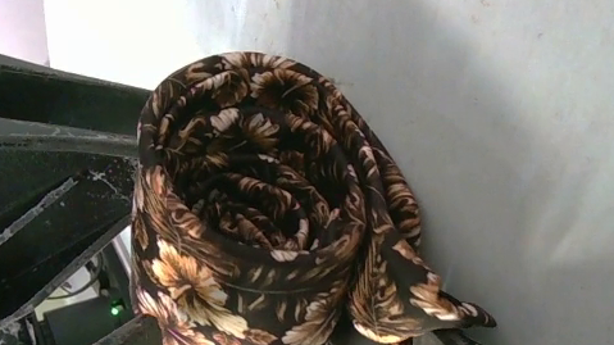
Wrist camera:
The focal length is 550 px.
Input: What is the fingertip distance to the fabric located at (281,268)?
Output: around 31 mm
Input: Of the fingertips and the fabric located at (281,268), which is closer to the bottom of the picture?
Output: the fingertips
